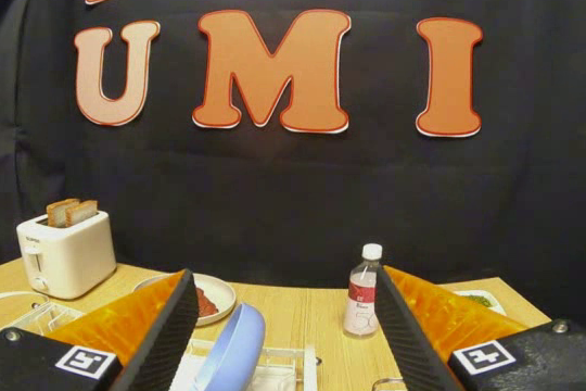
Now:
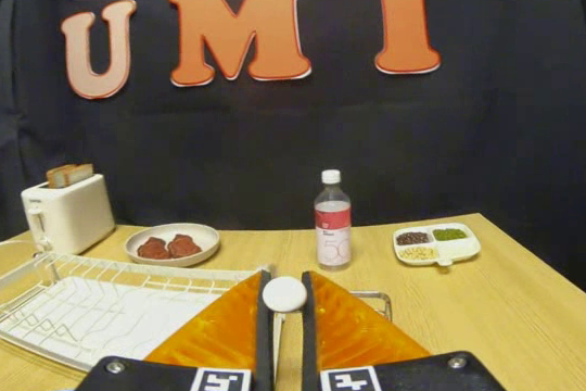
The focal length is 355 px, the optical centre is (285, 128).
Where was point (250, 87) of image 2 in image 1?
[279, 136]
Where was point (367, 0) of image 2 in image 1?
[415, 54]
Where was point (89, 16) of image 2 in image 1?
[107, 33]
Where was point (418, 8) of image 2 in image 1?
[465, 66]
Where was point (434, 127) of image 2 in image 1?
[466, 193]
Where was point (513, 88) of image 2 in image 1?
[547, 155]
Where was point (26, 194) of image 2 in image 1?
[23, 230]
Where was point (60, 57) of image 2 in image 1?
[70, 73]
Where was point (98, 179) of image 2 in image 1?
[102, 218]
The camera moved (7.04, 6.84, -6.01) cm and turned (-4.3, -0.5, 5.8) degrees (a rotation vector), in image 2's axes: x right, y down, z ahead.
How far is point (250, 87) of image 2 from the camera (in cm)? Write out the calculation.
In image 1: (279, 136)
Lens distortion: too large to triangulate
Depth by eye: about 78.7 cm
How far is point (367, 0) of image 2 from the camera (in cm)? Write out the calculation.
In image 1: (415, 54)
Lens distortion: too large to triangulate
Depth by eye: about 73.5 cm
